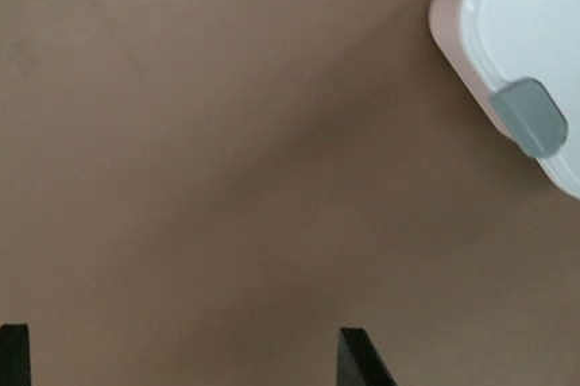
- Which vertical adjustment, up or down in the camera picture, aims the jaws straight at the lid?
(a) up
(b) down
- (a) up
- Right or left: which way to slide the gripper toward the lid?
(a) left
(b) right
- (b) right
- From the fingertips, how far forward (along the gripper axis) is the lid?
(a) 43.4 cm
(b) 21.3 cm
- (b) 21.3 cm
